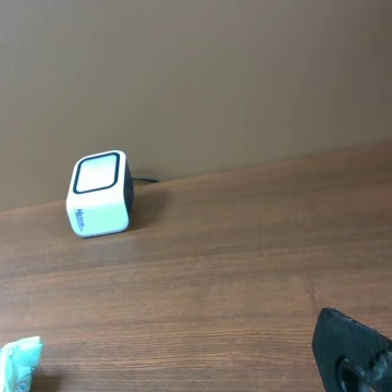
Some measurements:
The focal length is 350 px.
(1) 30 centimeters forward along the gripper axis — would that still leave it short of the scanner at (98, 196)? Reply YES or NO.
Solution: YES
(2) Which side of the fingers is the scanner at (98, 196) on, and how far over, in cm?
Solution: left: 7 centimeters
